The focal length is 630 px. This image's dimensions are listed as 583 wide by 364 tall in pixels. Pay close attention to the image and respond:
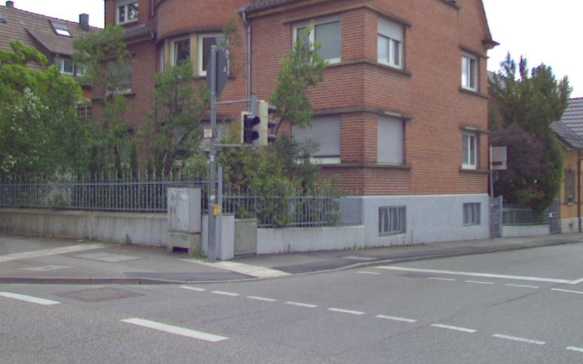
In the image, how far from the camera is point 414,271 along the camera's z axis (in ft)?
45.8

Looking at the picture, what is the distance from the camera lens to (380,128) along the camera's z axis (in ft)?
61.7

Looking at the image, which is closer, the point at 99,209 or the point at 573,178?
the point at 99,209

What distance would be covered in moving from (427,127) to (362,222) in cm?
498

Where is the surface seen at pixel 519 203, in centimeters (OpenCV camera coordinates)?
(1040, 94, 3016)

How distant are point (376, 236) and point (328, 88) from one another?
4353mm

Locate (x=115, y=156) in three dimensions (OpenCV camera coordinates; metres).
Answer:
(-4.73, -0.64, 16.47)

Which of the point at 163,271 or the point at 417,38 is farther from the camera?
the point at 417,38

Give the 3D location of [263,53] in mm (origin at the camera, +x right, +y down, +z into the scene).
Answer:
(-910, -3971, 19813)

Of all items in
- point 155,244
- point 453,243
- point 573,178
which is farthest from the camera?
point 573,178

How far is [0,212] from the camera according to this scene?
18573mm

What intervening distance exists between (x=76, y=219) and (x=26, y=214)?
106 inches

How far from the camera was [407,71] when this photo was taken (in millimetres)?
19929

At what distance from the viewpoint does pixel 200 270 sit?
38.8ft

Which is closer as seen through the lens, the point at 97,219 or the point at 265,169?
the point at 265,169

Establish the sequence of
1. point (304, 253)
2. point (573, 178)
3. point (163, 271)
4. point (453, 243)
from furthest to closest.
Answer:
point (573, 178), point (453, 243), point (304, 253), point (163, 271)

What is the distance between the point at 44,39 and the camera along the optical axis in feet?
139

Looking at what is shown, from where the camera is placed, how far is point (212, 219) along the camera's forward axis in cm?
1349

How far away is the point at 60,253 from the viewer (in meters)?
14.1

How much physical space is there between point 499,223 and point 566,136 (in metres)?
11.9

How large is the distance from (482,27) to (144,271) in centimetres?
1854

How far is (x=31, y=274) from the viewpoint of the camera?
35.2 feet

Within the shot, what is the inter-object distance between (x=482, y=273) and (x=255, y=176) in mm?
5194
